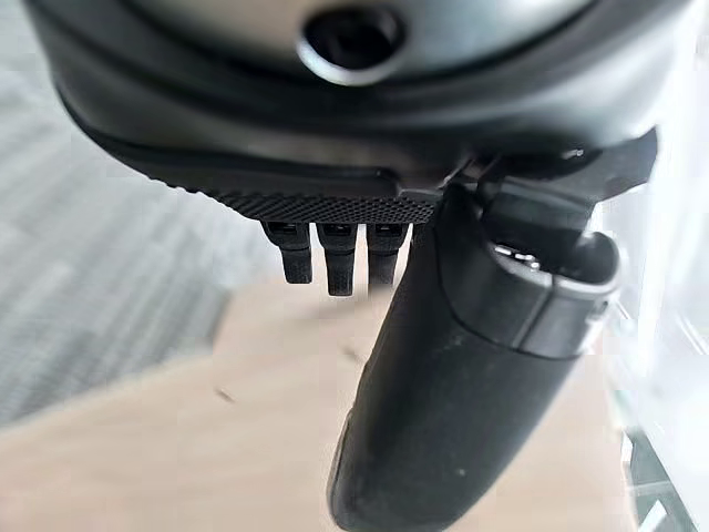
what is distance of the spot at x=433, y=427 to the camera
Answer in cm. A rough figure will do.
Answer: It's about 7 centimeters away.
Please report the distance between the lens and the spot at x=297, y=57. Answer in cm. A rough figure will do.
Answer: Approximately 4 centimeters.
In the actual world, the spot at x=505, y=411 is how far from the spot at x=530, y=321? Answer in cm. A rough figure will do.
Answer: The distance is about 2 centimeters.
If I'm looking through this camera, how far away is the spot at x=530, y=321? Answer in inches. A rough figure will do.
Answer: It's 2 inches away.
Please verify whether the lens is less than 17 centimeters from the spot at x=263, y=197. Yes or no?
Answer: Yes
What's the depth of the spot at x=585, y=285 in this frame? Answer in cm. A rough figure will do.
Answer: That's 5 centimeters.
